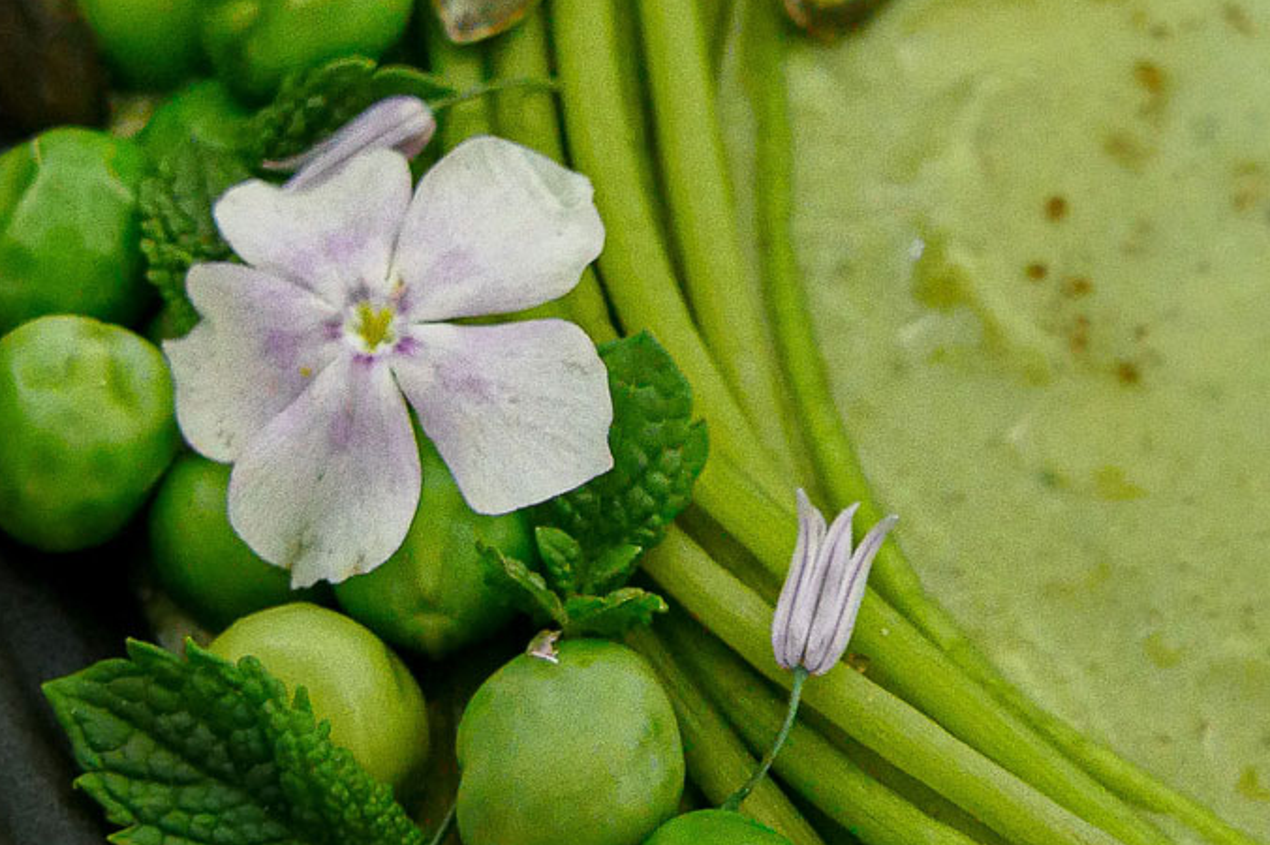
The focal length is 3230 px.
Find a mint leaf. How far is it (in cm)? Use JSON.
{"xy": [228, 789], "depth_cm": 13.4}
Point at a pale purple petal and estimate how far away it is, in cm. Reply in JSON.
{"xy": [331, 477], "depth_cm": 13.5}
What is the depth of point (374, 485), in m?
0.135
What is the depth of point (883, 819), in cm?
13.5
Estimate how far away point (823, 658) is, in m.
0.134
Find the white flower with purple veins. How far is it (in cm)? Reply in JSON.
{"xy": [391, 348], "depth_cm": 13.6}
